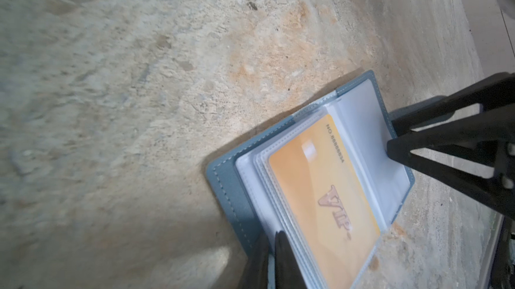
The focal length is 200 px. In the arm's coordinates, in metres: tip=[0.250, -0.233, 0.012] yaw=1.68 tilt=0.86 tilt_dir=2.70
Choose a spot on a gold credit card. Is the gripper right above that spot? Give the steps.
Gold credit card: at (311, 164)
Where the gripper would land: (260, 239)
Offset right in the picture ≈ 0.025 m
Offset up in the picture ≈ 0.035 m
Picture right, in the arm's axes = (cos(yaw), sin(yaw)) = (cos(1.68), sin(1.68)) = (-0.109, 0.994)
Picture up, in the arm's axes = (-sin(yaw), cos(yaw)) = (-0.994, -0.109)
Move = offset right × picture right + offset up × picture up = 0.025 × (-0.109, 0.994) + 0.035 × (-0.994, -0.109) = (-0.038, 0.021) m
Goal = tip + move = (0.250, -0.233) + (-0.038, 0.021) = (0.212, -0.212) m
Length of the move = √((-0.038)² + 0.021²) = 0.043 m
Lined up (within 0.02 m)? 0.043 ≥ 0.02, so no
